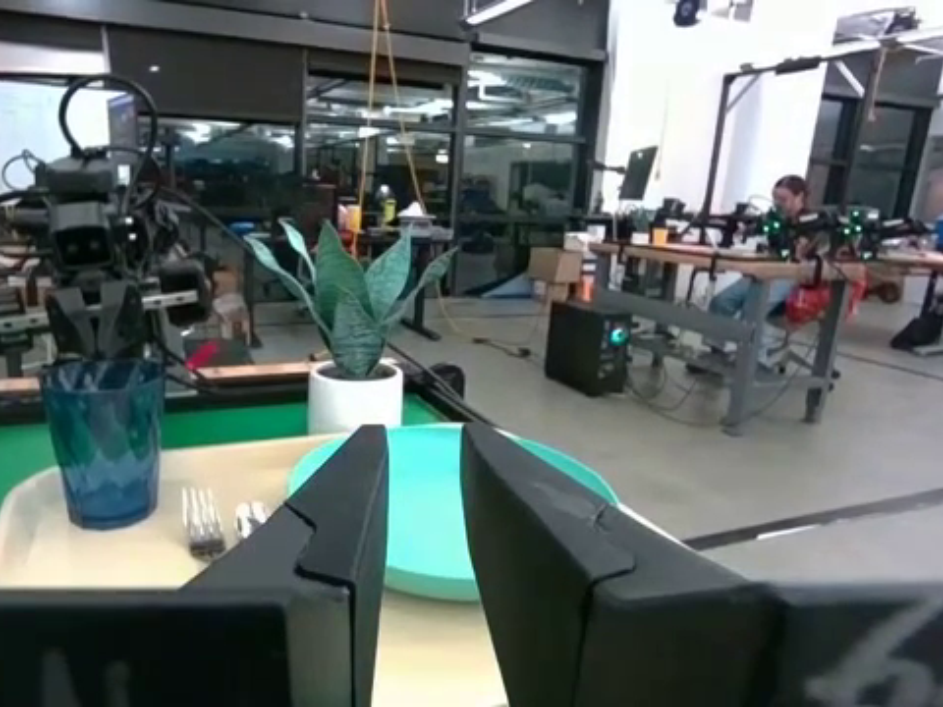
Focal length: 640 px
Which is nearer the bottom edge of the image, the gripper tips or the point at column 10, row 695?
the point at column 10, row 695

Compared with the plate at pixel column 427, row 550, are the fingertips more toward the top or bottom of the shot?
top

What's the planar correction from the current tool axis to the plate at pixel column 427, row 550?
right: 0.024 metres, then down: 0.240 metres

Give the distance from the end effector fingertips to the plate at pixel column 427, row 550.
0.373 metres

